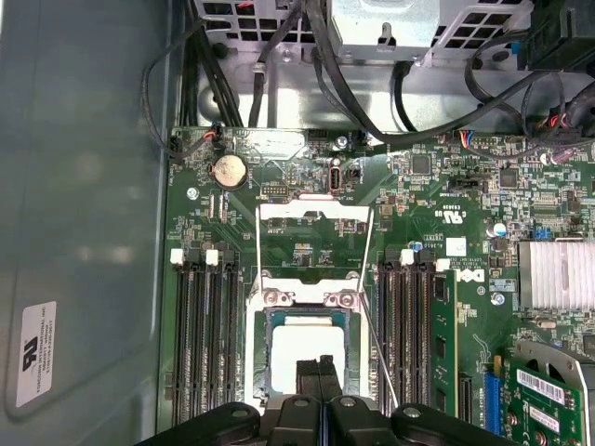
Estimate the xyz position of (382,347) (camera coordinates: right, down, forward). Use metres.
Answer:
(0.054, 0.074, 0.227)

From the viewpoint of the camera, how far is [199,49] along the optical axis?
0.813 feet

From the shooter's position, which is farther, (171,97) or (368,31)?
(171,97)

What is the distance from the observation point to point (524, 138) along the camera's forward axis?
242 millimetres

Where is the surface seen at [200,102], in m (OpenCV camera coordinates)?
(-0.066, -0.087, 0.256)

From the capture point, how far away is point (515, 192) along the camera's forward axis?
0.239m

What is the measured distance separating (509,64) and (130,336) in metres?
0.305

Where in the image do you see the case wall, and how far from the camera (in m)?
(84, 233), 0.143 m

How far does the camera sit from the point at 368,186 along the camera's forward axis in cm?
23.8

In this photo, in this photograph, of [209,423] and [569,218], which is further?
[569,218]

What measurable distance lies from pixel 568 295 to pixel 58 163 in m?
0.277

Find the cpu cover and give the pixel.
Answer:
(286,211)

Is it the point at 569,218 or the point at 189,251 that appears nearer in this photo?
the point at 189,251

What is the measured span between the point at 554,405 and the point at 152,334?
0.214m

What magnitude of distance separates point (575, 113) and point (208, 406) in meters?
0.298

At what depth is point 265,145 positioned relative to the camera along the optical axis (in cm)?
23.9

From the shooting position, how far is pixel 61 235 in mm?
129

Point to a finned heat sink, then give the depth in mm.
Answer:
(558, 275), 226 mm

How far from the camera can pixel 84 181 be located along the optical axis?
0.142 meters

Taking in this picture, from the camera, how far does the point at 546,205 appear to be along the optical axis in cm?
23.9
